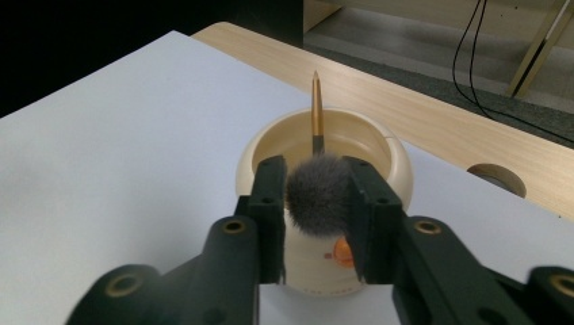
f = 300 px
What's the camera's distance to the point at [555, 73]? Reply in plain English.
The point at [555, 73] sits 1335 mm from the camera.
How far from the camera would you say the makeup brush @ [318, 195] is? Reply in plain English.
The camera sees the makeup brush @ [318, 195] at a depth of 89 mm.
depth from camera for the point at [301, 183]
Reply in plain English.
The distance from the camera to the point at [301, 183] is 91 mm.
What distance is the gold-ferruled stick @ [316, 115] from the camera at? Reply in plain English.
In camera coordinates, the gold-ferruled stick @ [316, 115] has a depth of 188 mm.
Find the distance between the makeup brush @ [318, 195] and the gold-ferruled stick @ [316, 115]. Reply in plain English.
From the makeup brush @ [318, 195] to the gold-ferruled stick @ [316, 115] it is 107 mm.
